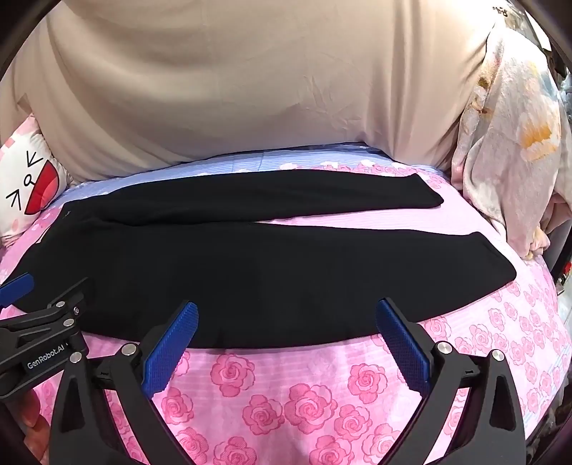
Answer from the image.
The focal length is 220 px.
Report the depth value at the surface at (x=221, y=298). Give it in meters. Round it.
0.22
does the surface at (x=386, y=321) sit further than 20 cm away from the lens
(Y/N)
N
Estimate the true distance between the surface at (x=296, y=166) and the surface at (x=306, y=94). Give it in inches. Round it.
7
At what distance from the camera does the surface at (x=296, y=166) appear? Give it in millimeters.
479
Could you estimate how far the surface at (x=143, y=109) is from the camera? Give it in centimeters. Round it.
35
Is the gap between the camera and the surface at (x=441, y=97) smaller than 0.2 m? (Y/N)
N
